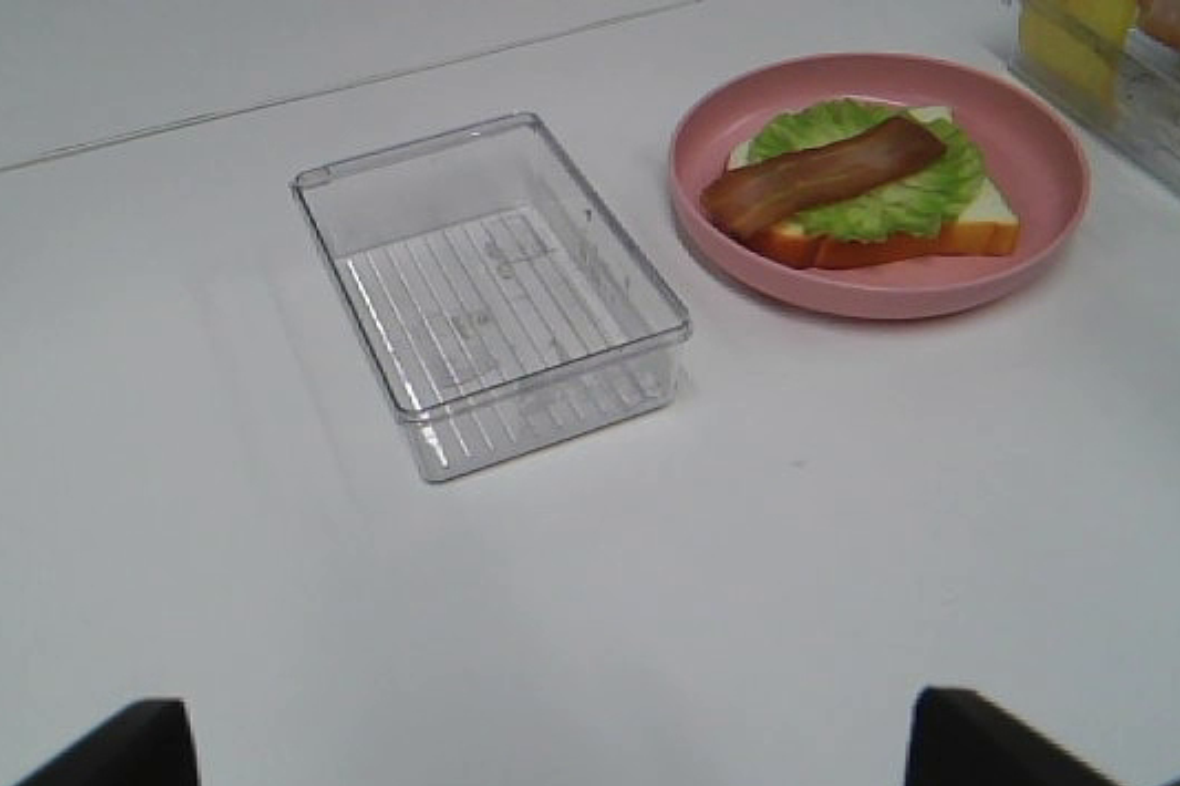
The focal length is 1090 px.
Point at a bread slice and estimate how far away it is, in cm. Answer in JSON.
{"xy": [986, 226], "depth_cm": 53.5}
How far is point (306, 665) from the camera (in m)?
0.42
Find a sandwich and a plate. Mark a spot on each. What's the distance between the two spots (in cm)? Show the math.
Sandwich: at (849, 182), depth ≈ 54.5 cm
Plate: at (1034, 160), depth ≈ 57.5 cm
Offset across the image ≈ 10.6 cm
Depth offset = 57.5 − 54.5 = 3.0 cm
Distance = √(offset across the image² + depth offset²) = √(10.6² + 3.0²) = 11.0 cm
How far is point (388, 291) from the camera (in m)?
0.56
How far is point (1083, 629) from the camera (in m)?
0.41
